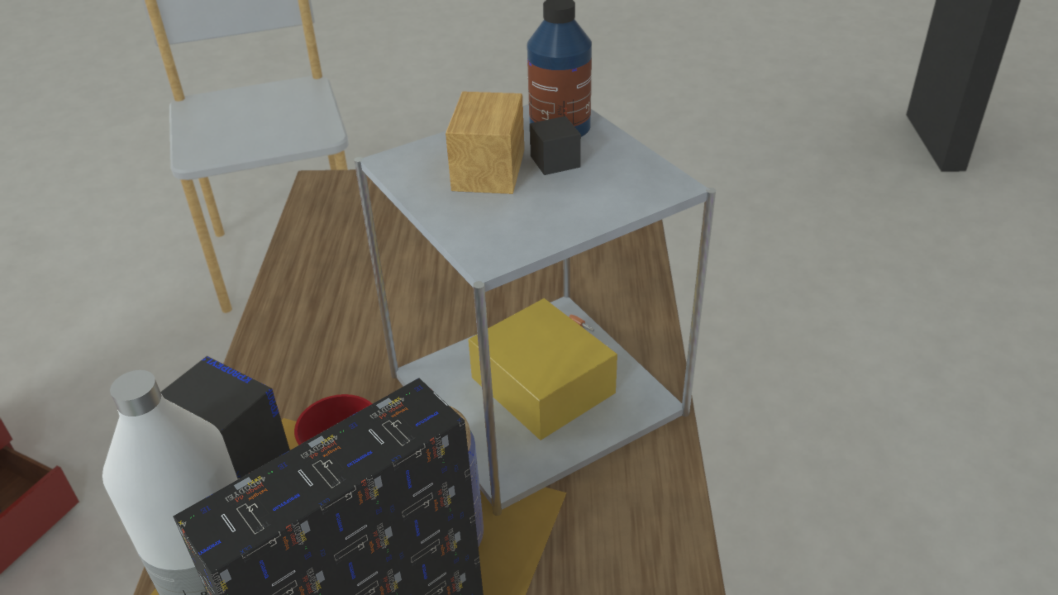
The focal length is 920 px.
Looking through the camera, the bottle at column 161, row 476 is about 65.5 centimetres away.
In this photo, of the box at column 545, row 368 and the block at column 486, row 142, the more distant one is the box.
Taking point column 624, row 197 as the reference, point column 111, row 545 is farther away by 113.3 centimetres.
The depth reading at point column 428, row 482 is 65.7 centimetres.
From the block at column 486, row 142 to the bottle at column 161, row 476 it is 37.9 centimetres.
